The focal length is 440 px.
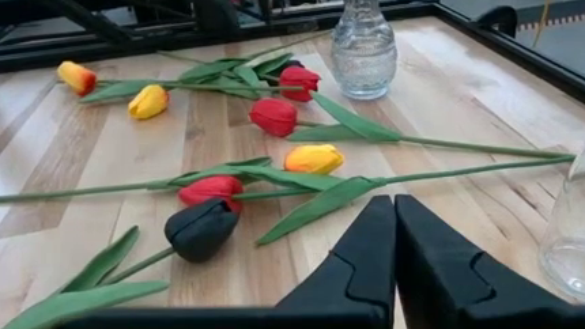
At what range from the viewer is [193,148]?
0.44 meters

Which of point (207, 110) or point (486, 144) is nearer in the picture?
point (486, 144)

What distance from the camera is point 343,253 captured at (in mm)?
74

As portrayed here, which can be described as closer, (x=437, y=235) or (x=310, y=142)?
(x=437, y=235)

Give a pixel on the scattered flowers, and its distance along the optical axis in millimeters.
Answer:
(274, 117), 429 millimeters

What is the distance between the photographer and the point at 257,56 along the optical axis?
0.63 meters

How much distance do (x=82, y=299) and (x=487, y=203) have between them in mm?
274

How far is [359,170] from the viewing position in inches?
14.56

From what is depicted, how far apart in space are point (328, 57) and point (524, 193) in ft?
1.18

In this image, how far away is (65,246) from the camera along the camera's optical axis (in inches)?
13.40

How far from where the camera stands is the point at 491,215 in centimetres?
30.2

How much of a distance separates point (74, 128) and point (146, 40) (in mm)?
247

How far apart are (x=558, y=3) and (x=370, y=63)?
3.93m

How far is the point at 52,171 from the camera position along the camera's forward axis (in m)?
0.43

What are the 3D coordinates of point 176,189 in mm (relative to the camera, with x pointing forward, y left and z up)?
(383, 95, -20)

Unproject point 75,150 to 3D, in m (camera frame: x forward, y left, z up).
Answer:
(0.463, 0.211, 0.015)

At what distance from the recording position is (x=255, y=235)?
32.1 cm

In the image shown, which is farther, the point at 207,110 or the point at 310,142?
the point at 207,110
